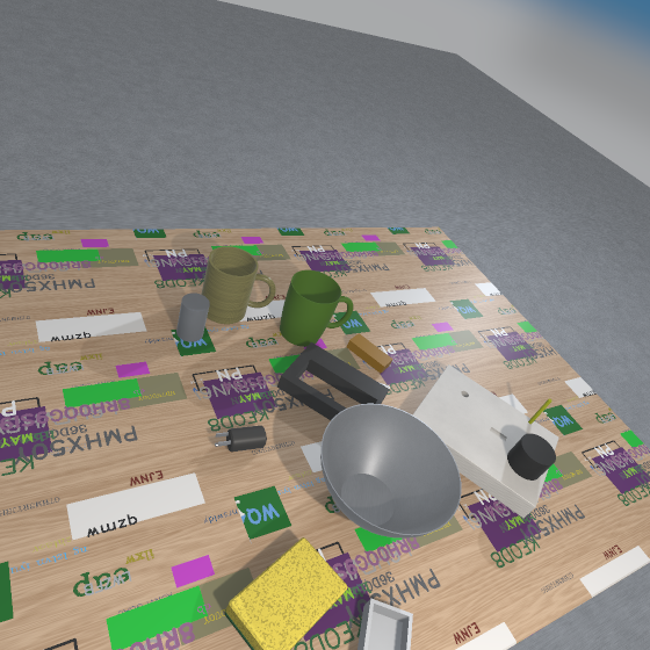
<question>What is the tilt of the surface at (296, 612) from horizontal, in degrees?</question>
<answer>0</answer>
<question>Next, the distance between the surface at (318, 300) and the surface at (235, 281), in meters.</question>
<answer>0.154</answer>
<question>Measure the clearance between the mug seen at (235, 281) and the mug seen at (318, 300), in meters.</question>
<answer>0.018</answer>
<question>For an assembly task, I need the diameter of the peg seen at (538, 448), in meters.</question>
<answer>0.052</answer>
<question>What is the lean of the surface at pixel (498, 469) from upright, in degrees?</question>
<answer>90</answer>
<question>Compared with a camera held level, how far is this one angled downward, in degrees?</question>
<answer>39</answer>
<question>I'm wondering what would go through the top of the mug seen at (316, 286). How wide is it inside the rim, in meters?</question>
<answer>0.077</answer>
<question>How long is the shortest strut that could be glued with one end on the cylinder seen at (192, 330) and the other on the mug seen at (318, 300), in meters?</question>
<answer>0.119</answer>
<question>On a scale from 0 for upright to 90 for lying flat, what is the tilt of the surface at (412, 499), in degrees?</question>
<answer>38</answer>
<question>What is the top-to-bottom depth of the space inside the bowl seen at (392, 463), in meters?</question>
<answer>0.081</answer>
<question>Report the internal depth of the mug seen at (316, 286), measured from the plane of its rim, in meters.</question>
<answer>0.095</answer>
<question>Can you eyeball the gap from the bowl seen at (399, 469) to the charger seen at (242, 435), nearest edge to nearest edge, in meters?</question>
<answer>0.081</answer>
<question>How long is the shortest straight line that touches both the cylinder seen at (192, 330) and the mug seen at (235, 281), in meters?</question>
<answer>0.025</answer>
